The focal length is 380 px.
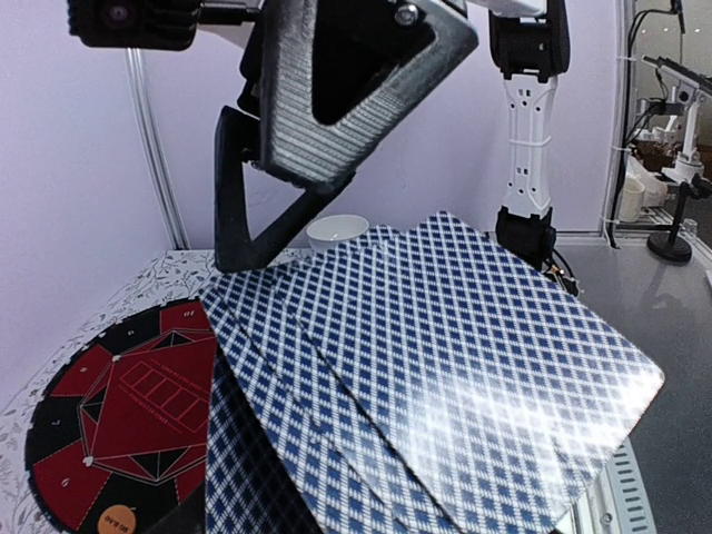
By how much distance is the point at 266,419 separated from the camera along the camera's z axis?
63mm

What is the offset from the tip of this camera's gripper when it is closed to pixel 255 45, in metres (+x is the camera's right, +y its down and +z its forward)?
(-0.037, -0.134, 0.032)

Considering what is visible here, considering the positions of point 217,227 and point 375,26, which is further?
point 217,227

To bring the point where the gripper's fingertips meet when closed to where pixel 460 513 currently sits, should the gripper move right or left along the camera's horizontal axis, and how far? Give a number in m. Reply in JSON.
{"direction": "right", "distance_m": 0.016}

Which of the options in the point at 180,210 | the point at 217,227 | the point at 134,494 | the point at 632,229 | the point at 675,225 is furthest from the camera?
the point at 180,210

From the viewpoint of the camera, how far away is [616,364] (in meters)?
0.069

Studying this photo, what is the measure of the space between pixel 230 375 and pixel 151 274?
2.668ft

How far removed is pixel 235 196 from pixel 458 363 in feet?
0.343

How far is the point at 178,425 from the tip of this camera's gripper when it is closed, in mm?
404

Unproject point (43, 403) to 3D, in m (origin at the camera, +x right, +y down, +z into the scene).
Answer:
(-0.480, 0.220, 0.426)

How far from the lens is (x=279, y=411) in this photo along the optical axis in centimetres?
6.5

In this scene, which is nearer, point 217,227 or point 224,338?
point 224,338

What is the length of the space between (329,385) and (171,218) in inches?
37.09

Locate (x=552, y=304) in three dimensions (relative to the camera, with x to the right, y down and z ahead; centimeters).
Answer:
(4.9, 1.0, 8.4)

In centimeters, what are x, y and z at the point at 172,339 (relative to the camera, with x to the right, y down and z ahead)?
(-28.8, 12.5, 55.4)

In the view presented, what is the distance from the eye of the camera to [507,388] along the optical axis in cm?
6.9

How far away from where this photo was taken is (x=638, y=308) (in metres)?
0.491

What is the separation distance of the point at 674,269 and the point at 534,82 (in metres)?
0.512

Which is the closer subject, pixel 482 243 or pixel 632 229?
pixel 482 243

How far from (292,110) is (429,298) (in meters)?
0.053

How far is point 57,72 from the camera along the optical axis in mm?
503

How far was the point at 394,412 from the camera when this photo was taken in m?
0.065

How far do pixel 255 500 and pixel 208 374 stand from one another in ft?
1.543

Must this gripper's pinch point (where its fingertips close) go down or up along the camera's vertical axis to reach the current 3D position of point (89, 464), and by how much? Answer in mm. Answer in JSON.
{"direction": "down", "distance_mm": 197}

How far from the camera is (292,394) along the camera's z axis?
0.224 ft

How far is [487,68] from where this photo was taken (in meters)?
0.623

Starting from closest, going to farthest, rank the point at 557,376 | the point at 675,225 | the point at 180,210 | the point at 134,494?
the point at 557,376 → the point at 134,494 → the point at 675,225 → the point at 180,210
